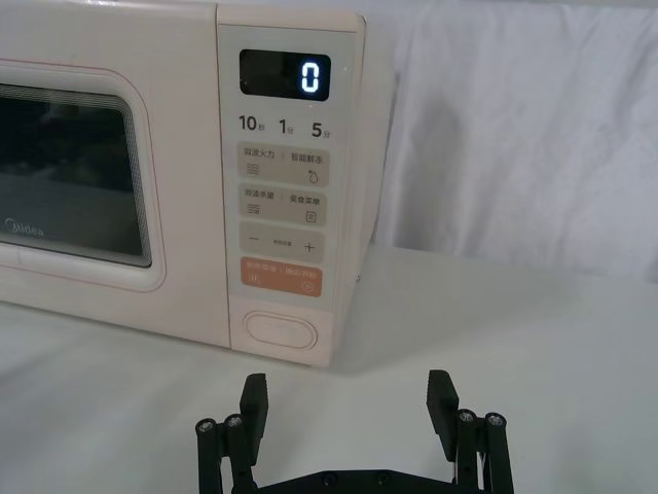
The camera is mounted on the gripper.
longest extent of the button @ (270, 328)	6cm
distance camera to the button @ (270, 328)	31cm
